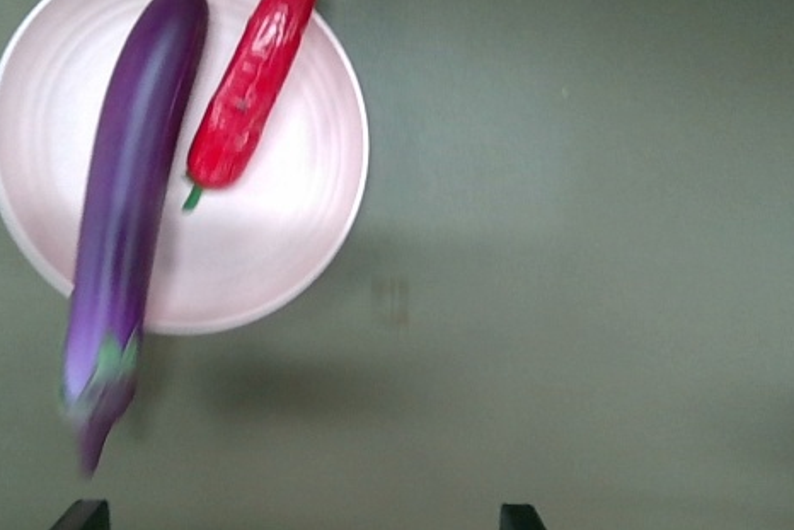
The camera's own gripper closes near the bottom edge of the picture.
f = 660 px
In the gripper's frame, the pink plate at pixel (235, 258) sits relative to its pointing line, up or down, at 0.048 metres up.
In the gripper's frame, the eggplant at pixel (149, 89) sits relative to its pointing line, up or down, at 0.135 metres up.
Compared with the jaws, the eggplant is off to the left.
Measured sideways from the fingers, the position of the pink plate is 0.054 metres left.
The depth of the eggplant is 0.324 metres.
